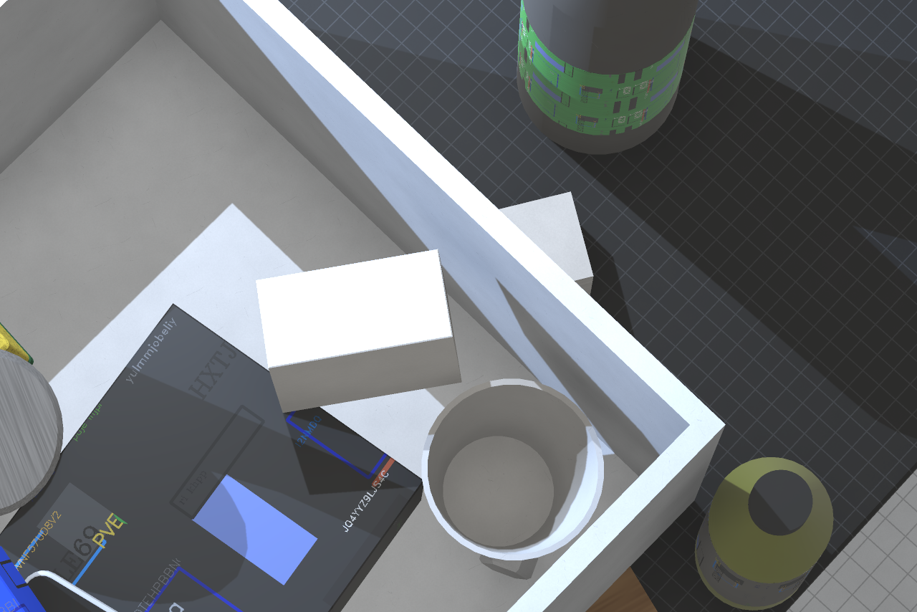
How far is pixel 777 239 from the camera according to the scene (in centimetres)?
191.7

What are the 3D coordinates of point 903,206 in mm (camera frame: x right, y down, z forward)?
(239, -54, 1921)

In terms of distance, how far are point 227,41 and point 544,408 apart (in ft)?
0.820

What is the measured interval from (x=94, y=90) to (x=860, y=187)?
16.38 inches

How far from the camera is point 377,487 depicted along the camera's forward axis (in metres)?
1.777

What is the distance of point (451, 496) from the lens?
184.3cm

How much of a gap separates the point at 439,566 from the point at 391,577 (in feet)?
0.085

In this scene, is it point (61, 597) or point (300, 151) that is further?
point (300, 151)

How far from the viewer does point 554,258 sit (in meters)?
1.866

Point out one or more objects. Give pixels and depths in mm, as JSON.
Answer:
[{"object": "block", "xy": [358, 331], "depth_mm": 1734}]

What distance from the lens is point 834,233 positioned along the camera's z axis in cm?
191.8

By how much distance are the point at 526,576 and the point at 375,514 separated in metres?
0.120

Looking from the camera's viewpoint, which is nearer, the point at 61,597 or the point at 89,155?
the point at 61,597

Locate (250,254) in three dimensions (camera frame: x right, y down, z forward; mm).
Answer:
(-111, -27, 1911)

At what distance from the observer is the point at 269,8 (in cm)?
171.5

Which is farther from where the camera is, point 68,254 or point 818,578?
point 818,578

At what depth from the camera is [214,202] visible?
191.8 centimetres

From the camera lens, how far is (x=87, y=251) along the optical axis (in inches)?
75.26
